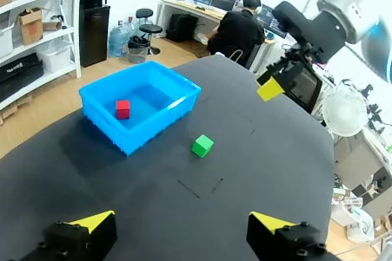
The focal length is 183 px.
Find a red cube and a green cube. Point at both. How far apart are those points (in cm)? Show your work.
Red cube: at (123, 108), depth ≈ 36.5 cm
Green cube: at (202, 146), depth ≈ 35.9 cm
Gap in the image plane ≈ 18.1 cm
Depth gap = 36.5 - 35.9 = 0.6 cm
Distance = sqrt(gap in the image plane^2 + depth gap^2) = sqrt(18.1^2 + 0.6^2) = 18.1 cm
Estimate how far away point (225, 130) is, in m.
0.45
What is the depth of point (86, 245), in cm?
6.7
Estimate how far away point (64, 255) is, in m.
0.06
